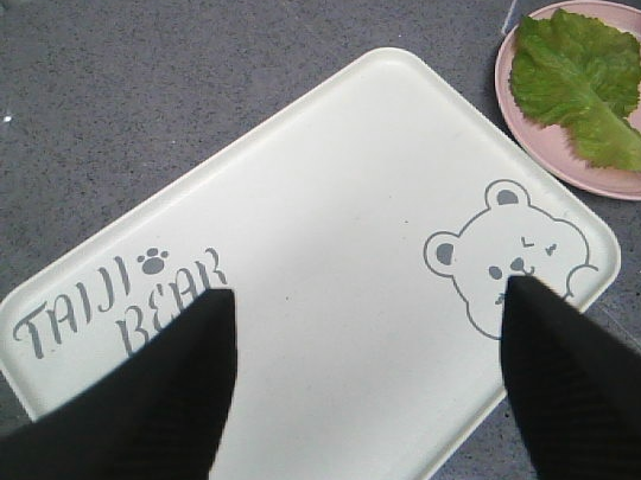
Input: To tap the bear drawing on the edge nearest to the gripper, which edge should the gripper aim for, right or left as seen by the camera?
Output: Left
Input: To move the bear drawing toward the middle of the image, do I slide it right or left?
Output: Left
